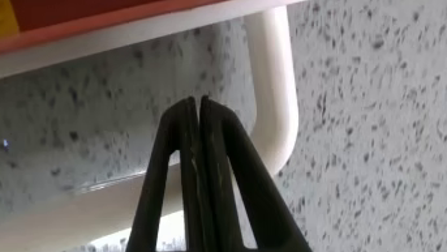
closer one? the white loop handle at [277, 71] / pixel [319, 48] the white loop handle at [277, 71]
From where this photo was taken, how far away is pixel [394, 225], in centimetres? about 20.4 centimetres
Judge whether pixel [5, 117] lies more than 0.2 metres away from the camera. no
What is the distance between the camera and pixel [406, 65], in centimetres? about 18.6 centimetres
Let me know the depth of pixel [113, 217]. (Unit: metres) about 0.124 metres
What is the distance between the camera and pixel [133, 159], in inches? about 5.8 inches
